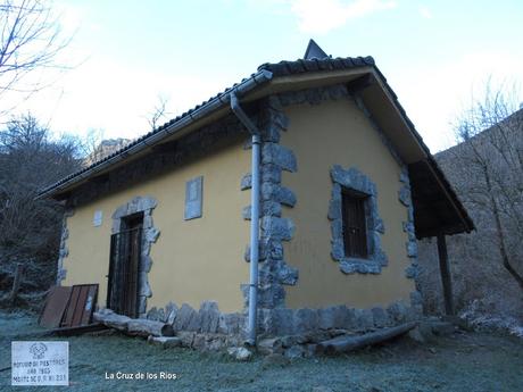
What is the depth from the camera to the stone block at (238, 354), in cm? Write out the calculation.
Opposite edges: (227, 353), (252, 353)
True size across the view: about 24.6 cm
Size in pixels = 252 - 227 = 25 px
Focal length: about 430 px
Depth = focal length * true size / size in pixels = 430 * 24.6 / 25 = 423.1 cm
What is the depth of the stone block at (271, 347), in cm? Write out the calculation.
Opposite edges: (257, 345), (282, 345)
True size across the view: about 24.7 cm
Size in pixels = 282 - 257 = 25 px
Depth = focal length * true size / size in pixels = 430 * 24.7 / 25 = 424.8 cm
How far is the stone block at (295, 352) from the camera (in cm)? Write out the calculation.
Opposite edges: (284, 352), (304, 352)
True size across the view: about 20.3 cm
Size in pixels = 304 - 284 = 20 px
Depth = focal length * true size / size in pixels = 430 * 20.3 / 20 = 436.4 cm
